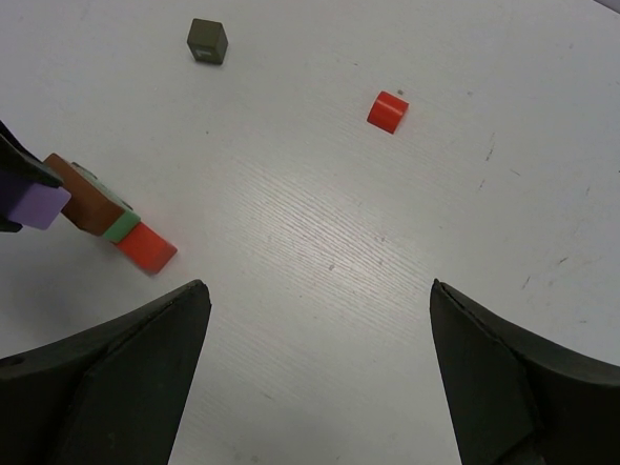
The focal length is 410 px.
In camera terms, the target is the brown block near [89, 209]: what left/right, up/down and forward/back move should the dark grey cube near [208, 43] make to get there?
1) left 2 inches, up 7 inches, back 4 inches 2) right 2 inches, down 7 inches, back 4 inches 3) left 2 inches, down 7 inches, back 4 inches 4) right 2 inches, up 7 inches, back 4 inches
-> 3
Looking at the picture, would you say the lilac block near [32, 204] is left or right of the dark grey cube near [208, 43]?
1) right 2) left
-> 2
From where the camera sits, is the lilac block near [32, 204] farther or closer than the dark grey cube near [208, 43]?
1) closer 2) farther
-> 1
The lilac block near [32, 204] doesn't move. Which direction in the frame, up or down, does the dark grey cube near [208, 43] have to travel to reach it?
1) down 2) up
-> 1
